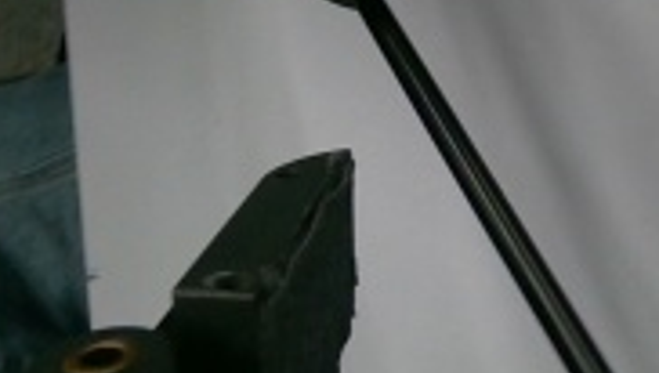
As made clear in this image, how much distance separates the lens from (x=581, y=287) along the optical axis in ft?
0.667

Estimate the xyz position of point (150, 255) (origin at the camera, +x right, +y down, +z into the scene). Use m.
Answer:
(-0.050, 0.019, 0.242)

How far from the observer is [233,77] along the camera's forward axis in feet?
0.865

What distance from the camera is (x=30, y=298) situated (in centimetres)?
37.1

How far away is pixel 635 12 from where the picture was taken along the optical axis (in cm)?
23.7

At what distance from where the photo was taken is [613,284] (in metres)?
0.201

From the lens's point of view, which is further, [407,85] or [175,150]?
[175,150]

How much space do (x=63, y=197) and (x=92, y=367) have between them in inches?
13.21

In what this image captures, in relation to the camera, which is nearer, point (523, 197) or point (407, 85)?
point (407, 85)

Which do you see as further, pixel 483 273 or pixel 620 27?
pixel 620 27

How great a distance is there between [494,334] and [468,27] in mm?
101

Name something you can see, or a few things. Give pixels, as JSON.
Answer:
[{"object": "stick", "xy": [515, 240]}]

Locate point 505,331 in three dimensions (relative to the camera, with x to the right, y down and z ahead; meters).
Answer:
(0.046, 0.038, 0.204)

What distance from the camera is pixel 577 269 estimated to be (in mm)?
206

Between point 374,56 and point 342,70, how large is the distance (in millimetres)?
11

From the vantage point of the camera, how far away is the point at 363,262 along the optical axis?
22.3cm

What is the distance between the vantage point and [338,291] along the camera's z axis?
9.8 centimetres

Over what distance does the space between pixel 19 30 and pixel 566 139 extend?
110.9 centimetres
